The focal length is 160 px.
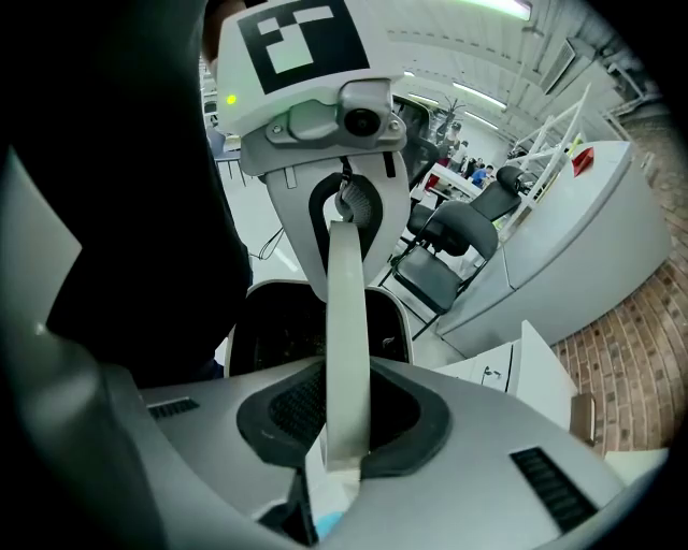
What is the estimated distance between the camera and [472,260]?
3.876 ft

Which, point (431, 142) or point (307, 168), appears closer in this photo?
point (307, 168)

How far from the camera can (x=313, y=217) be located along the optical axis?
0.098 metres

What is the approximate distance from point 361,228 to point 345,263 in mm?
32

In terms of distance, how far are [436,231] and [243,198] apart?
2207mm

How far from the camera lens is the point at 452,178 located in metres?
1.458

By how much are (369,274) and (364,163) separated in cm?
7.4

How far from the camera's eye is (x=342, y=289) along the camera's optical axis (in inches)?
3.97

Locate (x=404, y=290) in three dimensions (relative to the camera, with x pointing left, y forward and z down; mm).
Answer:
(-488, 1330, 134)

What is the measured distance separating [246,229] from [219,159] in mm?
1004

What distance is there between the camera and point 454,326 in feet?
3.131

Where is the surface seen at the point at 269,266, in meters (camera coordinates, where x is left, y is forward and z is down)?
(0.653, 1.279, -0.066)

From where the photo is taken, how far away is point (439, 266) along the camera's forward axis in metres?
0.968

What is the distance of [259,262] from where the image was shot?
1286 millimetres

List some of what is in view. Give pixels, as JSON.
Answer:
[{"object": "container", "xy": [273, 333]}]

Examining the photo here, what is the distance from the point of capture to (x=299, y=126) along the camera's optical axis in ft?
0.221

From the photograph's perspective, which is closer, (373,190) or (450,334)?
(373,190)

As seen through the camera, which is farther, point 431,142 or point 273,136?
point 431,142
